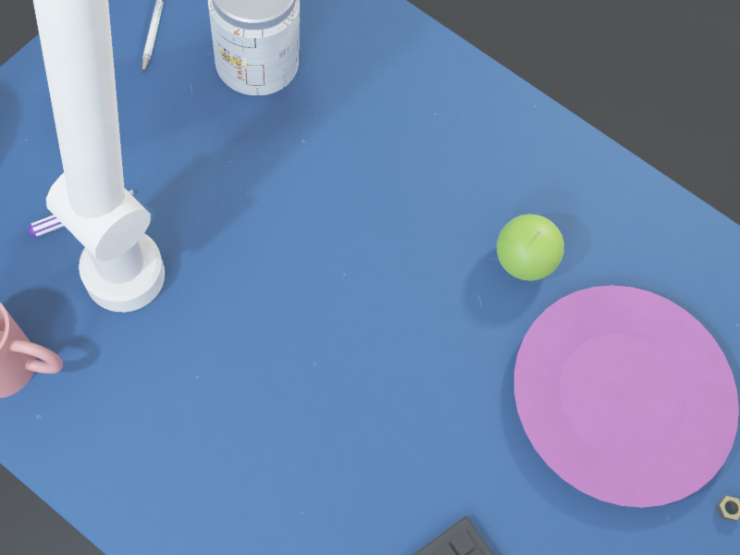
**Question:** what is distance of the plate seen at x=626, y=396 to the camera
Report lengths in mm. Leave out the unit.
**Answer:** 900

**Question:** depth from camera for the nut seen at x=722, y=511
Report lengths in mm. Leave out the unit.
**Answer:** 858

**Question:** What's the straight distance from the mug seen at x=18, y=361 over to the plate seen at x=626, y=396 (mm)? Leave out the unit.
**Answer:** 551

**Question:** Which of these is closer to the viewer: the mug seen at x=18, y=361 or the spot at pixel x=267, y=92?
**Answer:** mug seen at x=18, y=361

